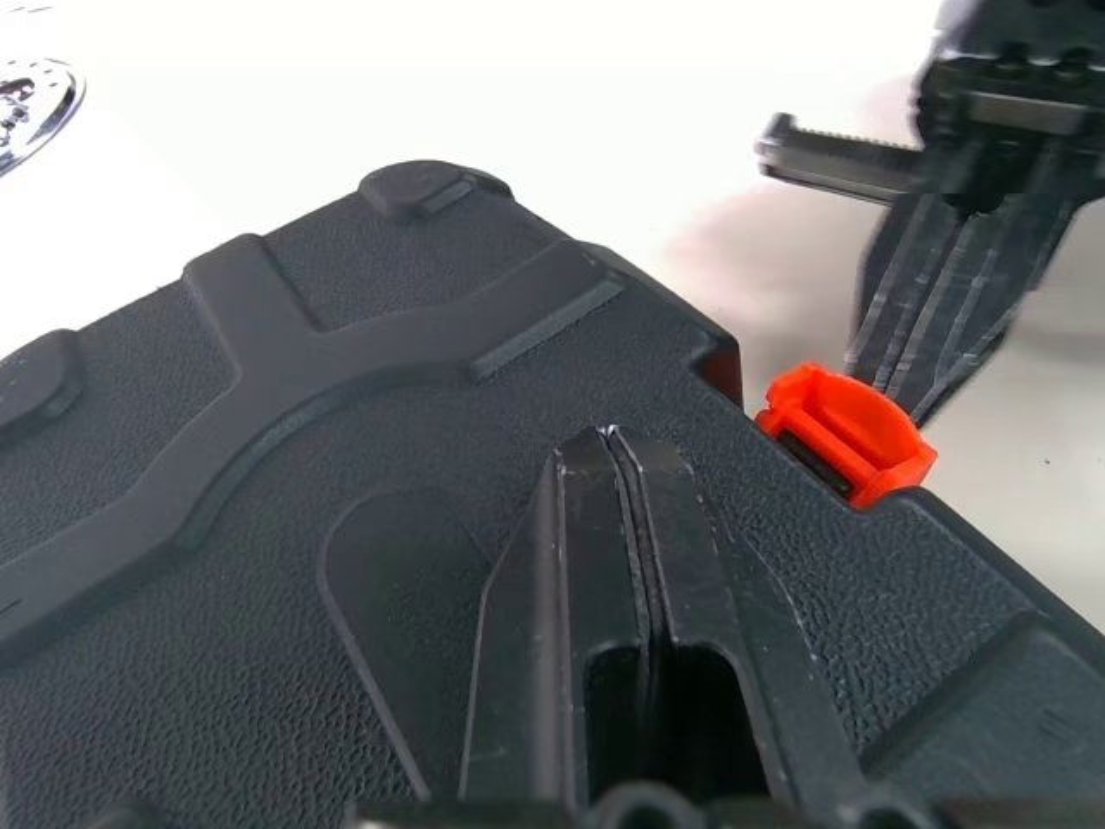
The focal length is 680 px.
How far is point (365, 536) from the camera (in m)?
0.100
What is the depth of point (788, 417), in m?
0.107
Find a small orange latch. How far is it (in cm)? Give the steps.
Location: (846, 430)
Edges: (781, 376), (912, 486)
Size in pixels = √((912 - 781)² + (486 - 376)²) = 171 px
Actual size ≈ 2.5 cm
Distance = focal length × actual size / size in pixels = 680 × 2.5 / 171 = 9.9 cm
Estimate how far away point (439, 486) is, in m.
0.105
